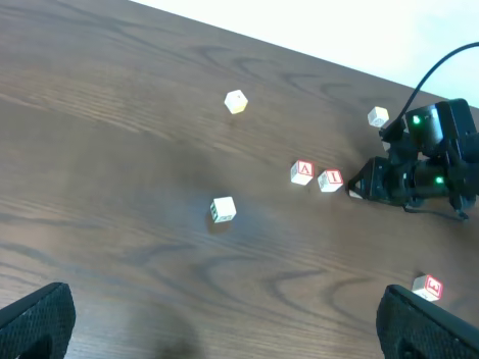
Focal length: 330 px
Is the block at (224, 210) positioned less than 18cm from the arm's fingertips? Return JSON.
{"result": false}
